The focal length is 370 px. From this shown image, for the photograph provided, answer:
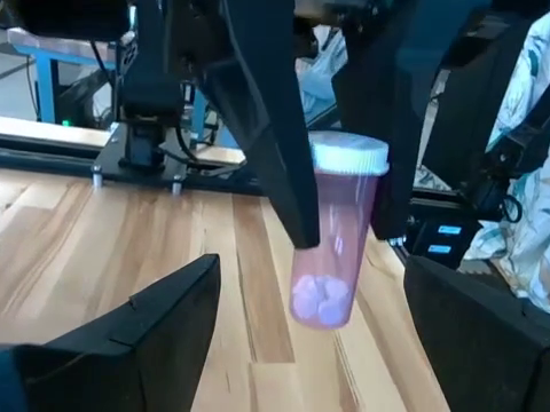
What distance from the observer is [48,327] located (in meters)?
0.311

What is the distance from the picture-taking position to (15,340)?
0.296m

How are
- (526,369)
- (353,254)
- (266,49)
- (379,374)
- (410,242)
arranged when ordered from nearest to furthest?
(526,369), (266,49), (353,254), (379,374), (410,242)

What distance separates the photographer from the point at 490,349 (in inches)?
2.73

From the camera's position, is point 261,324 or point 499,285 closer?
point 261,324

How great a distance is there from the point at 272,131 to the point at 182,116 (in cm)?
46.2

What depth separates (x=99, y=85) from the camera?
6.965ft

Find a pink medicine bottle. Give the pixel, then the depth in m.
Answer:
[332, 245], 0.111 m

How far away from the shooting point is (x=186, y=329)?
3.04 inches

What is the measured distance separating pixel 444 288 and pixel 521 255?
8.451 feet

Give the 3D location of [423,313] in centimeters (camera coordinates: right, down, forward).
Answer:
(3.8, 2.8, 9.4)

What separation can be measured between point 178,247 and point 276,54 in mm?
374

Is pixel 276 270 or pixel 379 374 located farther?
pixel 276 270

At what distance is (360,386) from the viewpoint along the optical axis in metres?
0.319

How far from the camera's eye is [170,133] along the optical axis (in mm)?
550

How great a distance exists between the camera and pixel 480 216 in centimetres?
67.4

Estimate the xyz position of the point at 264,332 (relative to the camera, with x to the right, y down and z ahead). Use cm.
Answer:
(-1.0, 12.0, 35.2)

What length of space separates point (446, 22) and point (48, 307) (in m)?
0.364
